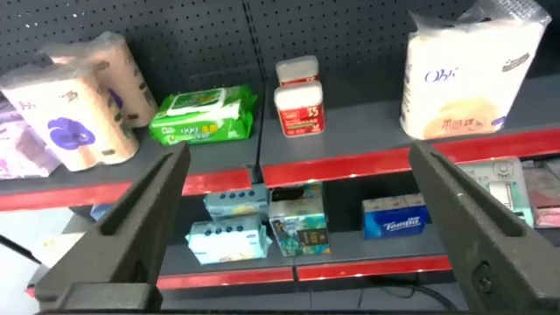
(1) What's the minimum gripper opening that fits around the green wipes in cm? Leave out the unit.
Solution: 10.7
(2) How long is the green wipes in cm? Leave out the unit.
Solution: 19.9
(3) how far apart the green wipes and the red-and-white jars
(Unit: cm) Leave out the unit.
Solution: 17.9
